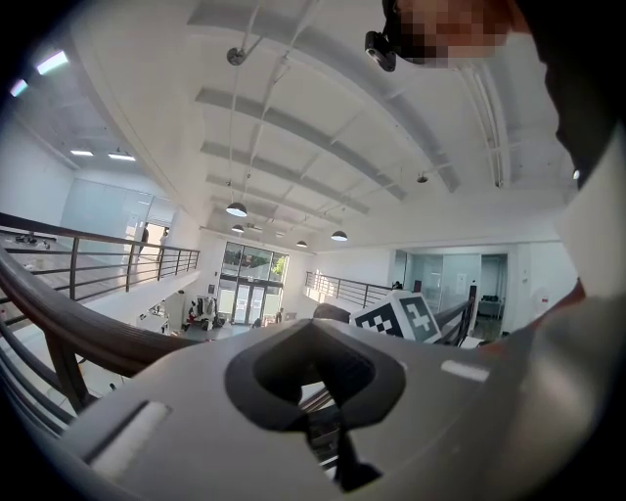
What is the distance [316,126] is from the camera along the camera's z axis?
186.8 centimetres

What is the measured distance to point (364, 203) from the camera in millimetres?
3861

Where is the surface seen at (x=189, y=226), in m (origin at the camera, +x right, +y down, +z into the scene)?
(-3.537, -0.710, 3.631)

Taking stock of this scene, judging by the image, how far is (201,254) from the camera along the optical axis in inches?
193.08

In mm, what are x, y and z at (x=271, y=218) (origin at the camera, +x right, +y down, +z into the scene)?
(-1389, -1160, 5208)

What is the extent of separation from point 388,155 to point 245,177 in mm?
3271

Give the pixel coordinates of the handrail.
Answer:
(87, 328)

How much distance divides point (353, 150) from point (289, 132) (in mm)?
1119

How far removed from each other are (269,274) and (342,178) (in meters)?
4.752

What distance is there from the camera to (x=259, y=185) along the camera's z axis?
3.692 metres

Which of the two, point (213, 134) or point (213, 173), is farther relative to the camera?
point (213, 173)

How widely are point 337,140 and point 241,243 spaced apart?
4975mm

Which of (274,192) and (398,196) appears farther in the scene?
(274,192)

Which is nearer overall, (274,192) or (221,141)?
(221,141)

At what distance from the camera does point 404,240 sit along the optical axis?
3.086 m

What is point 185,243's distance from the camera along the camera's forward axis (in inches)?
139.65

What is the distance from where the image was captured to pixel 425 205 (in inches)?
106.17

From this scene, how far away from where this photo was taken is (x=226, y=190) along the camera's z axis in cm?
396.7
